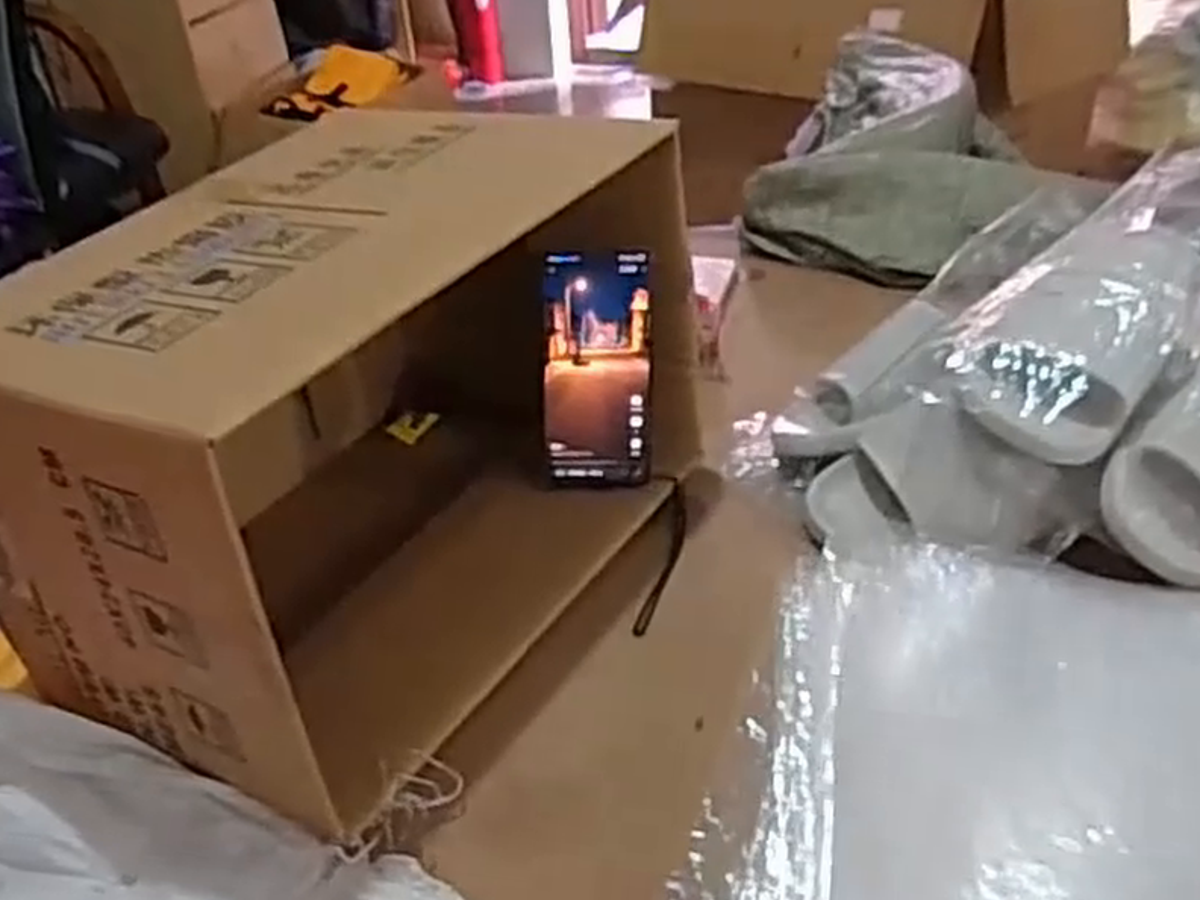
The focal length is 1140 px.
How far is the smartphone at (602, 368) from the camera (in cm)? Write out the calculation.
Edge pixels: (596, 252), (596, 486)
True span parallel to the image plane: about 15.6 cm
Apparent span = 486 - 252 = 234 px
Depth = focal length * true span / apparent span = 1140 * 15.6 / 234 = 76.0 cm
